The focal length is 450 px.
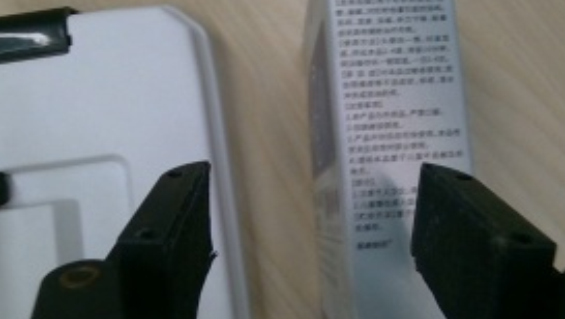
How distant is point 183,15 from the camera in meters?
0.194

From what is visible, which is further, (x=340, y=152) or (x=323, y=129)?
(x=323, y=129)

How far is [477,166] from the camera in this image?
210mm

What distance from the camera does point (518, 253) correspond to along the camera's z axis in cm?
6.7

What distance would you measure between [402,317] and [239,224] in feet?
0.335

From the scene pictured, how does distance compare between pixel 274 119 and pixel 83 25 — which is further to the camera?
pixel 274 119

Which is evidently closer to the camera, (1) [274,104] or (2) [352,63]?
(2) [352,63]

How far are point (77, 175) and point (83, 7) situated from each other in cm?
8.7

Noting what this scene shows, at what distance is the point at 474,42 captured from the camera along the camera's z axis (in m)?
0.217

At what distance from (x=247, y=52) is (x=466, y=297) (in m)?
0.162

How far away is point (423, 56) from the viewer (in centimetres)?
12.3

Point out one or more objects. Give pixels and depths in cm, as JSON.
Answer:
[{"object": "box", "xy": [385, 121], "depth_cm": 12.0}, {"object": "lid", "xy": [38, 183], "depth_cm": 17.8}]

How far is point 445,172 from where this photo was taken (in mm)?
88

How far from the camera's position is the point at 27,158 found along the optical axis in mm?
176

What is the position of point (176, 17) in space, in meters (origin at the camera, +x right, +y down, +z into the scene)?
(-0.044, -0.059, 0.186)

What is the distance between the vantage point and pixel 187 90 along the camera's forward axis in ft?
0.592

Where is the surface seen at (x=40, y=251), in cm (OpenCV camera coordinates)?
(-9.5, 3.6, 17.3)
